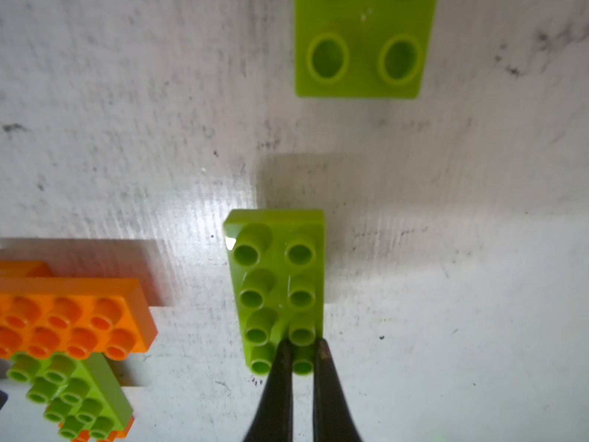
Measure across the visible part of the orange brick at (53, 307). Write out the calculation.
Real span ≈ 3.1 cm
Edges: (51, 354), (55, 277)
Apparent span = √((55 − 51)² + (354 − 277)²) = 77 px
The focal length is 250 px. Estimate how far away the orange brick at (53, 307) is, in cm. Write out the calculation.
Depth = focal length × real span ÷ apparent span = 250 × 3.1 ÷ 77 = 10.1 cm
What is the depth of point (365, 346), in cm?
14.1
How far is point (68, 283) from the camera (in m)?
0.10
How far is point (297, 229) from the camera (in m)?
0.08
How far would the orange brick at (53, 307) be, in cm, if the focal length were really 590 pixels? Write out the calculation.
Depth = focal length × real span ÷ apparent span = 590 × 3.1 ÷ 77 = 23.8 cm
